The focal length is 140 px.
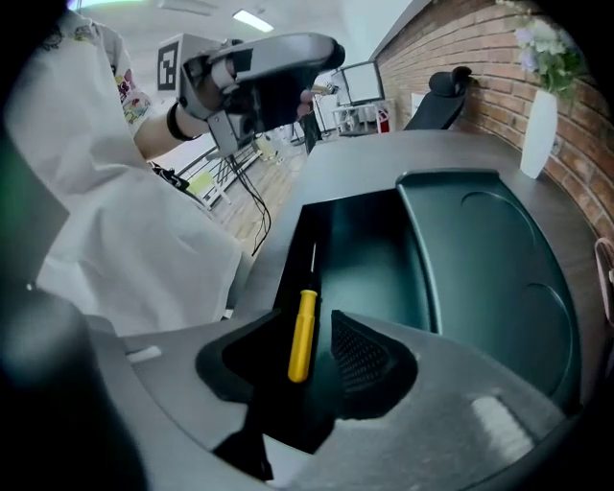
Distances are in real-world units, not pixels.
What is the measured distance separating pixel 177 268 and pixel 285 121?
254 millimetres

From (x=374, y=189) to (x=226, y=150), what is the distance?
24.6 cm

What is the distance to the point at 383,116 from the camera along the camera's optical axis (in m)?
1.59

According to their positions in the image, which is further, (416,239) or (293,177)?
(293,177)

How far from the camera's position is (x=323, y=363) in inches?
4.97

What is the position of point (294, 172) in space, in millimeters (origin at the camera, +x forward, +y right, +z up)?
(2170, -190, 1074)

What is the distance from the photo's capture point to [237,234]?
5.015ft

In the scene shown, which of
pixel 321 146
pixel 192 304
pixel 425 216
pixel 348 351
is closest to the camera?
pixel 348 351

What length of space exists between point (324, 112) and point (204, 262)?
4027 mm

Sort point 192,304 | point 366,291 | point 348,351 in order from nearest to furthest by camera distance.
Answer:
point 348,351, point 366,291, point 192,304

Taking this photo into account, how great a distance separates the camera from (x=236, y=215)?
182.4 centimetres

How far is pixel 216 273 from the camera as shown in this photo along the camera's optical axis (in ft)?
0.77

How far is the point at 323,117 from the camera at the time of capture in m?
2.87

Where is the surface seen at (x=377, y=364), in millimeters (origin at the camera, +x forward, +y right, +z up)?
(59, 39, -68)

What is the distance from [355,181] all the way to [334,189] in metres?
0.05

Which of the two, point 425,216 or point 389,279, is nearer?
point 425,216

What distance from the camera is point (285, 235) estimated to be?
0.25m

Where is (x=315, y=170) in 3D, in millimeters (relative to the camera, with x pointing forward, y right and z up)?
(383, 26, 195)

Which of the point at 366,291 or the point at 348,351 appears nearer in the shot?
the point at 348,351

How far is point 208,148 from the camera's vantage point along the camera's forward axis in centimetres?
229.5

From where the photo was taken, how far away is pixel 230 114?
10.6cm

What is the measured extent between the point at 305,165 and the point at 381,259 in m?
0.38

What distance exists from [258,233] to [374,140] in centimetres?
125.5
